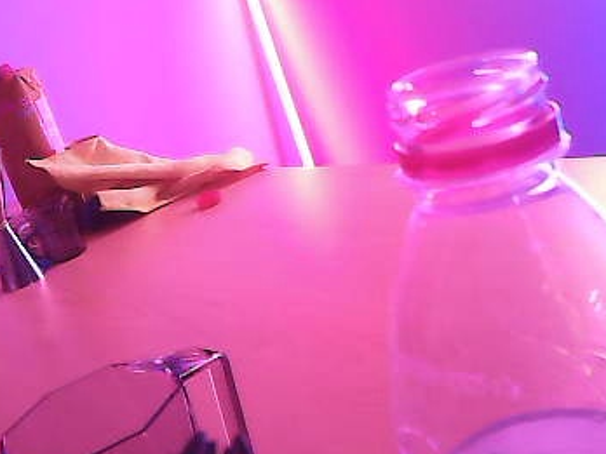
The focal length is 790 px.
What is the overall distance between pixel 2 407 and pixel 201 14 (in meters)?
1.95

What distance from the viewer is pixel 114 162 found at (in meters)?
1.10

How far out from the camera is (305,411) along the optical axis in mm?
498

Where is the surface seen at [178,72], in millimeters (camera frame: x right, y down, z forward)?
(-373, -464, 2338)

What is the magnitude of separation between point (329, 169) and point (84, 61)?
49.59 inches

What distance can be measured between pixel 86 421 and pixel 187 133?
80.77 inches

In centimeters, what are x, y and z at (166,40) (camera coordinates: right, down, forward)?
(-40.4, -55.0, 229.9)

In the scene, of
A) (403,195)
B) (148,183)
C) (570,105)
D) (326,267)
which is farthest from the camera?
(570,105)

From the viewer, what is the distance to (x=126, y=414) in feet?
1.22

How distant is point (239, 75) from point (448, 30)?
71.9 centimetres

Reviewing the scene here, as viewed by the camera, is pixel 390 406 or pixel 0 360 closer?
pixel 390 406

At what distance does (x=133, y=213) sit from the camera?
1090 mm

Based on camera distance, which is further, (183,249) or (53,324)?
(183,249)

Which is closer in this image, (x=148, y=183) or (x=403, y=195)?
(x=403, y=195)

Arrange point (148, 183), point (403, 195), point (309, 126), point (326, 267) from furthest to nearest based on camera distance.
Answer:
point (309, 126) → point (148, 183) → point (403, 195) → point (326, 267)

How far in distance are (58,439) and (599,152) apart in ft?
6.35

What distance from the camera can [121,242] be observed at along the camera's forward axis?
39.35 inches

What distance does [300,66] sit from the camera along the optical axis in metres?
2.60

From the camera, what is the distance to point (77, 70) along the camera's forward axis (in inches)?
81.20

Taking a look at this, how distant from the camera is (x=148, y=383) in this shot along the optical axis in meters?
0.37

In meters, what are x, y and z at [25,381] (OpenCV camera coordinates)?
(-0.231, 0.128, 0.672)

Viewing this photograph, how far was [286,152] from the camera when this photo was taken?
2705 mm

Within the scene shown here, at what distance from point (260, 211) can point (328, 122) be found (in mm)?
1710
